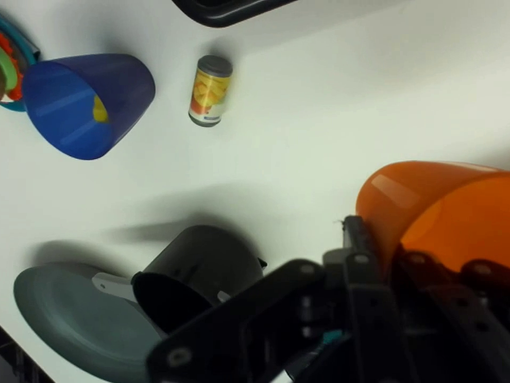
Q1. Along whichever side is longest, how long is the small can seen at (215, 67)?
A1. Roughly 2.2 inches.

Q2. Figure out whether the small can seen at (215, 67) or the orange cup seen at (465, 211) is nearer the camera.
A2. The orange cup.

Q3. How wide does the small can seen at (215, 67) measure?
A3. Roughly 1.0 inches.

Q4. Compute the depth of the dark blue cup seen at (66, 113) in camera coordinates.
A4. Roughly 12.7 inches.

